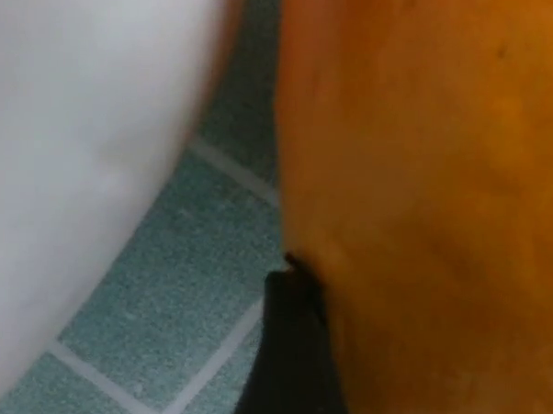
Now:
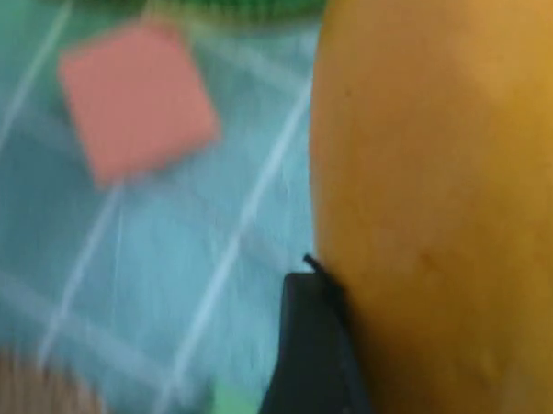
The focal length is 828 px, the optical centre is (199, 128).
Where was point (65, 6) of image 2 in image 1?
out of view
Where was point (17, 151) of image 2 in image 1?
out of view
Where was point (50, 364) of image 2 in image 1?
out of view
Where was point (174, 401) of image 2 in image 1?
out of view
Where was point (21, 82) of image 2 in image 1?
out of view
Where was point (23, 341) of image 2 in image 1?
out of view
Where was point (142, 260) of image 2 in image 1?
out of view
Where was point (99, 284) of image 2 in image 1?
out of view
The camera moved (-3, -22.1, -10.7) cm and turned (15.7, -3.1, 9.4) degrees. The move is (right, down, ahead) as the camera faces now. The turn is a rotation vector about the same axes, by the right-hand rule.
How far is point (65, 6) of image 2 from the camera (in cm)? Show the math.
Same point in image 1: out of view, so can't triangulate
Depth: about 27.3 cm
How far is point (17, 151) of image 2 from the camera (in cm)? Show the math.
Same point in image 1: out of view, so can't triangulate
Depth: about 27.2 cm
